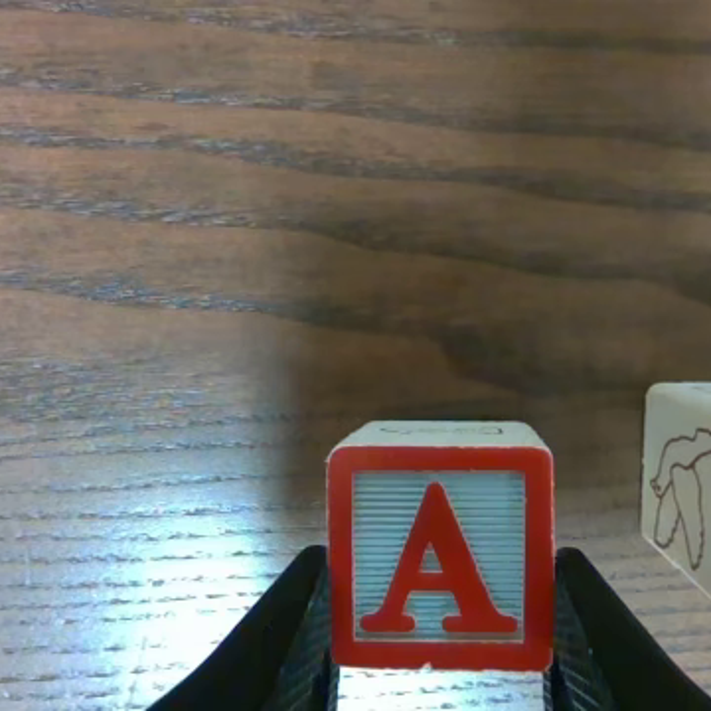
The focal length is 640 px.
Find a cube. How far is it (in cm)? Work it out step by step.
Position in the image: (441, 484)
Endpoints: (328, 546), (553, 546)
Apparent span = 553 − 328 = 225 px
Real span ≈ 2.9 cm
Distance from the camera = focal length × real span ÷ apparent span = 640 × 2.9 ÷ 225 = 8.2 cm
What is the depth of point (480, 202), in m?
0.12
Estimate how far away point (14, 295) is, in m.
0.11
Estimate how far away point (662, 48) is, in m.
0.12
